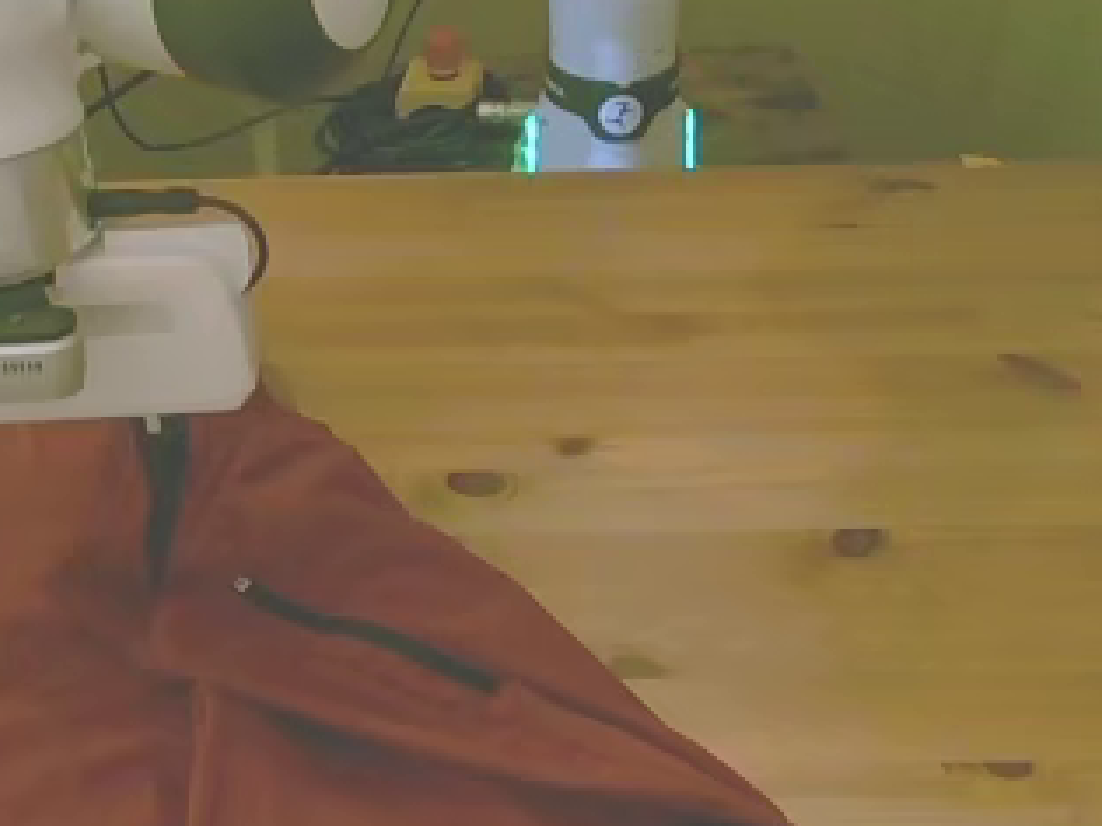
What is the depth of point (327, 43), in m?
0.499
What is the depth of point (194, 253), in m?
0.534
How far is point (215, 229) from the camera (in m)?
0.544
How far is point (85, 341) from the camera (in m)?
0.549
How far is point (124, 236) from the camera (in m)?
0.543
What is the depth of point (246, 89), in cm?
50.8
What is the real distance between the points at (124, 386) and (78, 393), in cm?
1.9
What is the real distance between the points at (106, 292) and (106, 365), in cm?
3.3
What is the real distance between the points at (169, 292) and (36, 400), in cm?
7.6
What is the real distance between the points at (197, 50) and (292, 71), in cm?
3.5
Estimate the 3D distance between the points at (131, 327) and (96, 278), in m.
0.025
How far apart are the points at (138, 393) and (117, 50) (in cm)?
14.0
